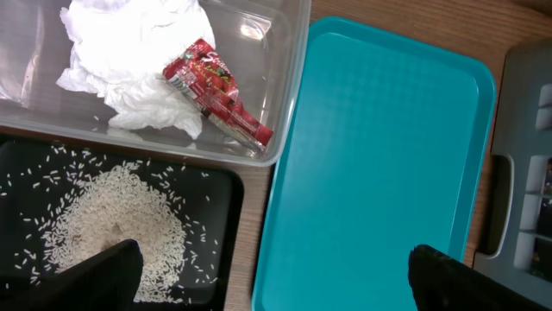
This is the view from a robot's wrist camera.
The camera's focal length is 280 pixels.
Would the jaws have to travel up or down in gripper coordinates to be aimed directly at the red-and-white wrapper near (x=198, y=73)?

In the end effector's frame, the vertical direction toward the red-and-white wrapper near (x=198, y=73) is up.

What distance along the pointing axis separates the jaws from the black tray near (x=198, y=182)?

The black tray near (x=198, y=182) is 21.8 cm ahead.

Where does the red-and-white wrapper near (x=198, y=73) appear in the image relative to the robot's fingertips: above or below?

In the image, the red-and-white wrapper near (x=198, y=73) is above the robot's fingertips.

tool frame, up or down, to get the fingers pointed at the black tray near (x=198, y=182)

To aim directly at the black tray near (x=198, y=182), the end effector must shift, in its own frame, down.

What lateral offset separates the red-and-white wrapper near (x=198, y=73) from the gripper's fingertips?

Roughly 8.1 cm left for the red-and-white wrapper near (x=198, y=73).

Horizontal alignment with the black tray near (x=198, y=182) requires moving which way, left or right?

The answer is left.

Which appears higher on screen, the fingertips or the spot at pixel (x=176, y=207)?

In the picture, the spot at pixel (x=176, y=207) appears higher than the fingertips.

